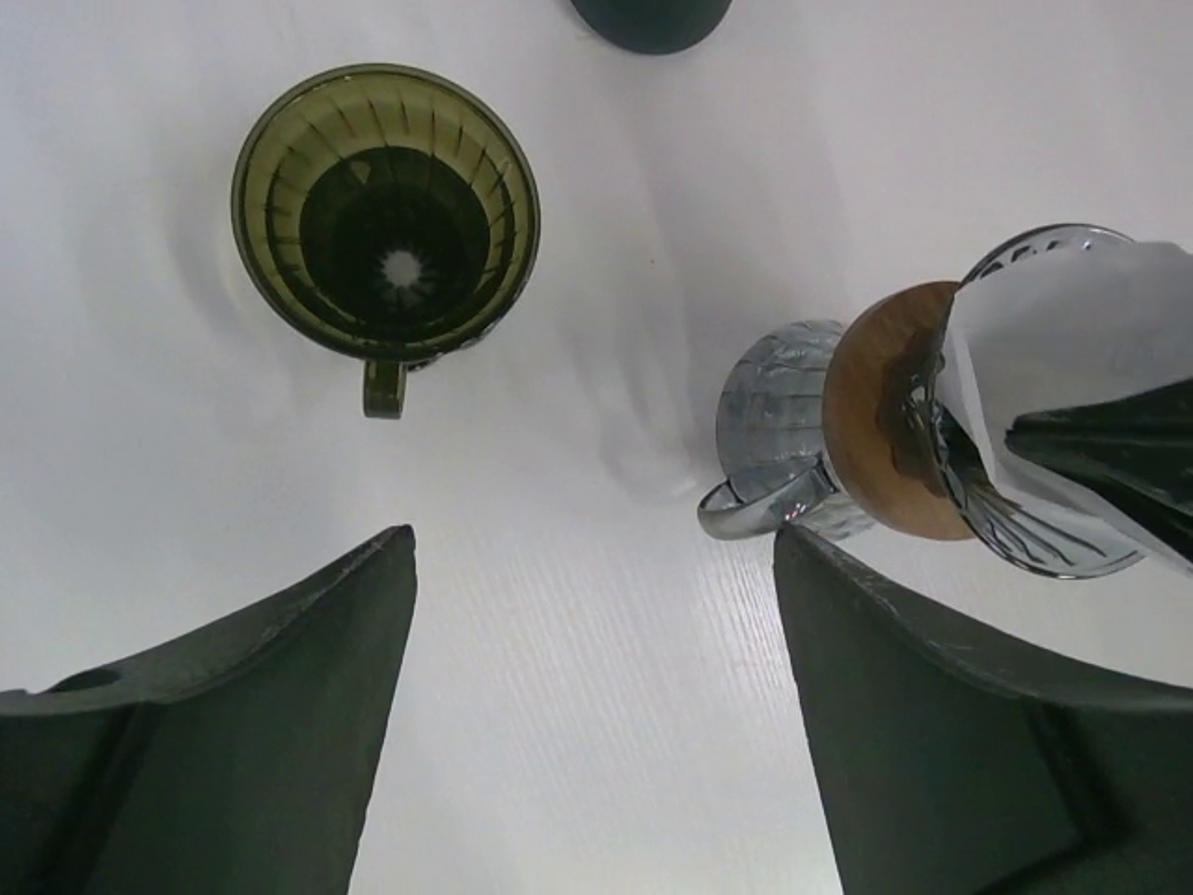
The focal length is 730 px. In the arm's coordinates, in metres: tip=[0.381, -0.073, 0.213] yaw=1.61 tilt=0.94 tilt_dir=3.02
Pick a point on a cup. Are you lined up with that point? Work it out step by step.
Cup: pixel (386, 196)
Where the gripper would land, going straight down: (512, 507)
Error right in the picture ~ -0.055 m
Error up in the picture ~ 0.132 m
Picture right, in the arm's axes = (cos(yaw), sin(yaw)) = (cos(1.61), sin(1.61)) = (-0.039, 0.999)
Picture up, in the arm's axes = (-sin(yaw), cos(yaw)) = (-0.999, -0.039)
Move = error right * picture right + error up * picture up = -0.055 * (-0.039, 0.999) + 0.132 * (-0.999, -0.039) = (-0.130, -0.060) m
Goal = tip + move = (0.381, -0.073) + (-0.130, -0.060) = (0.251, -0.133) m
Length of the move = sqrt((-0.130)**2 + (-0.060)**2) = 0.143 m
Lined up (within 0.02 m)? 0.143 >= 0.02, so no
